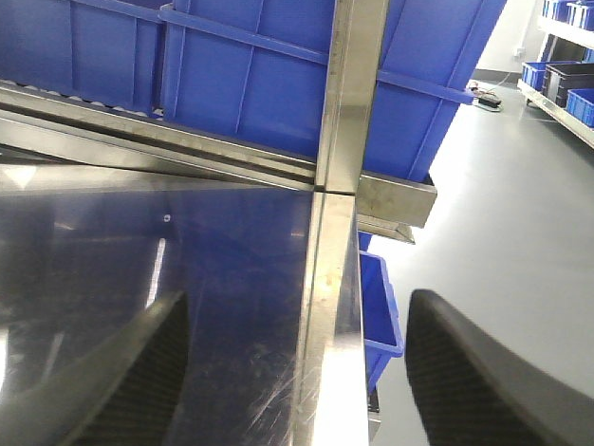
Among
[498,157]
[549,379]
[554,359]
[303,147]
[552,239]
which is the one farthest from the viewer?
[498,157]

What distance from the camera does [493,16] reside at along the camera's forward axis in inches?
25.28

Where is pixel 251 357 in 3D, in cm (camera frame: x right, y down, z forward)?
(-3.7, 11.1, 39.1)

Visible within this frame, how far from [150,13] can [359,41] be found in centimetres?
32.2

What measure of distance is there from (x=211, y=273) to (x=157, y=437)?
39.9 centimetres

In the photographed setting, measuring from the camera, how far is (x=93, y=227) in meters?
0.549

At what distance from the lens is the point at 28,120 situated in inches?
26.70

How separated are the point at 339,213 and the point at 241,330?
0.832 feet

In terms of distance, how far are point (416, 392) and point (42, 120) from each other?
72.0cm

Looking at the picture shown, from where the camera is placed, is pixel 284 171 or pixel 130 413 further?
pixel 284 171

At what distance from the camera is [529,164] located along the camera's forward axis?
3.073 metres

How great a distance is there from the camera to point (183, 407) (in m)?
0.335

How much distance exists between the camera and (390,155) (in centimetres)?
75.6

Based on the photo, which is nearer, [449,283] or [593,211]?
[449,283]

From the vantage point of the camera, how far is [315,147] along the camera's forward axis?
0.759 meters

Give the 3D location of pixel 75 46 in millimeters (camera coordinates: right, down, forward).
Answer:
(-350, -279, 740)

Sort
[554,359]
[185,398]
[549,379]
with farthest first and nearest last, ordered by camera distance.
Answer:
[554,359] > [185,398] > [549,379]

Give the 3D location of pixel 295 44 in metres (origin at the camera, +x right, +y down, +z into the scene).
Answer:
(-0.002, -0.262, 0.680)

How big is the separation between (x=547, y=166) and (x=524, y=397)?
340.8 cm

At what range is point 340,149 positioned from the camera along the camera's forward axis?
65.5 centimetres

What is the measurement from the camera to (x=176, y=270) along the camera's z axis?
493mm

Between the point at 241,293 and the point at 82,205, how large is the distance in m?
0.261

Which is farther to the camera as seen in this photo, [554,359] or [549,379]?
[554,359]
